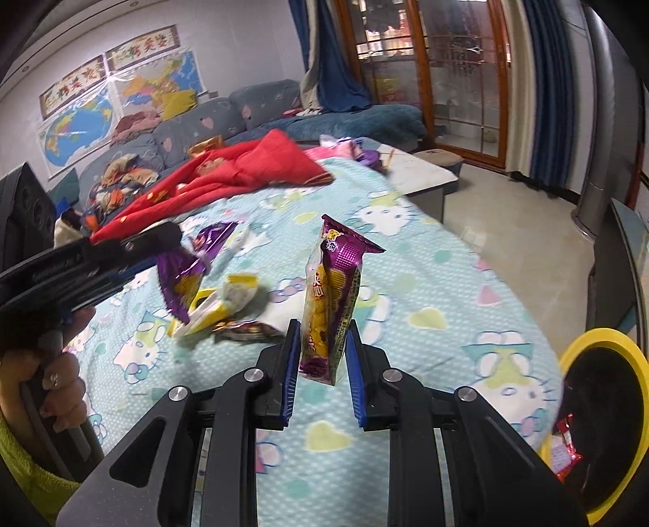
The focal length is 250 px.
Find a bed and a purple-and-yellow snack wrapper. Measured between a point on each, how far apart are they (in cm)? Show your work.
Bed: pixel (426, 308), depth: about 21.3 cm
Purple-and-yellow snack wrapper: pixel (331, 300), depth: about 10.8 cm
Gap in the image plane: about 9.5 cm
Depth gap = 21.3 - 10.8 = 10.5 cm
Straight-line distance = sqrt(gap in the image plane^2 + depth gap^2) = sqrt(9.5^2 + 10.5^2) = 14.2 cm
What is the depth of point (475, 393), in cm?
6.3
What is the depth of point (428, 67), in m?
1.568
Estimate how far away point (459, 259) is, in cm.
24.8
